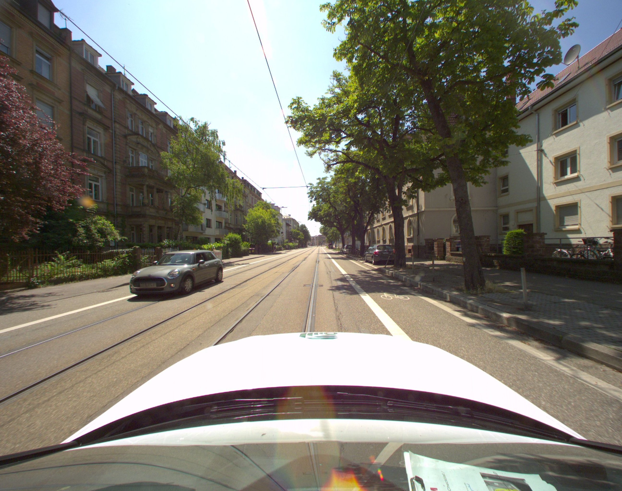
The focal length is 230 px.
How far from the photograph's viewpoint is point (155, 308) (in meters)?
5.98

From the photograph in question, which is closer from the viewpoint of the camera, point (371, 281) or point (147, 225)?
point (371, 281)

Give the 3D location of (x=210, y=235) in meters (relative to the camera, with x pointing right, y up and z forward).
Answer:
(-16.53, 1.33, 36.60)

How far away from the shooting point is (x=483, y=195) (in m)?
19.1

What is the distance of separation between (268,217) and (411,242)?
31.6 metres

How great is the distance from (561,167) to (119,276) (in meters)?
27.0

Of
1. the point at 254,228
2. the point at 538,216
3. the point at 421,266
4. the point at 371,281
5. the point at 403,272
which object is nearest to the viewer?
the point at 371,281

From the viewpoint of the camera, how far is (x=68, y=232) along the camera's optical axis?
515 inches

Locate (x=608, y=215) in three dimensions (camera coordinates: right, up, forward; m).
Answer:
(14.94, 1.46, 11.87)

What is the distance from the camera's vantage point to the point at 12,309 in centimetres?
664

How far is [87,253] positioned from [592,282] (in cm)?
2262

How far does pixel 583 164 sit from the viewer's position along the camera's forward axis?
12939 millimetres

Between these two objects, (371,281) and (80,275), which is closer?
(371,281)

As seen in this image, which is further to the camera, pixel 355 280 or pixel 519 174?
pixel 519 174

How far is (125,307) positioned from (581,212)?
21411mm

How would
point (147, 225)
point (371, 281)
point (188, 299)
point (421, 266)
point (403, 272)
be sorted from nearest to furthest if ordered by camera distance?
point (188, 299)
point (371, 281)
point (403, 272)
point (421, 266)
point (147, 225)

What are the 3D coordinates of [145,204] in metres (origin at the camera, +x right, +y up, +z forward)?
(-15.14, 3.47, 20.73)

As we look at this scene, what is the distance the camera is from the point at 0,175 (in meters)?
7.35

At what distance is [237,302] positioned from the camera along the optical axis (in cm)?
637

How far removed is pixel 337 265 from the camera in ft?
53.8

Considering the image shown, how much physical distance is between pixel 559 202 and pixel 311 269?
15750mm

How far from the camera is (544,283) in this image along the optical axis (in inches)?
275

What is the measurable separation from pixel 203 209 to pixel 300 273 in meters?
27.7
